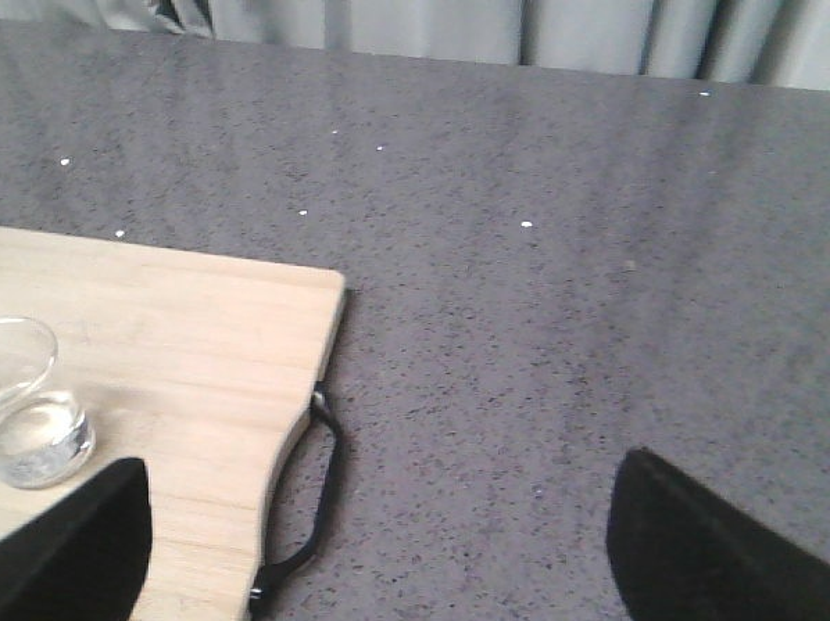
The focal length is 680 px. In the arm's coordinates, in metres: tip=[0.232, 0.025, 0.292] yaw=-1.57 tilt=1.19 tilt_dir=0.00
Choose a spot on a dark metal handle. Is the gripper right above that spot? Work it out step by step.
Dark metal handle: at (269, 578)
Spot straight below the gripper: below the image
Gap right in the image ≈ -0.050 m
Gap up in the image ≈ 0.069 m
Image right, in the arm's axes = (cos(yaw), sin(yaw)) = (cos(-1.57), sin(-1.57)) = (0.001, -1.000)
Image up, in the arm's axes = (-sin(yaw), cos(yaw)) = (1.000, 0.001)
Move = gap right * image right + gap up * image up = -0.050 * (0.001, -1.000) + 0.069 * (1.000, 0.001) = (0.069, 0.050) m
Goal = tip + move = (0.232, 0.025) + (0.069, 0.050) = (0.301, 0.075) m
Length of the move = sqrt(0.069^2 + 0.050^2) = 0.085 m
Lined up (within 0.02 m)? 0.085 >= 0.02, so no
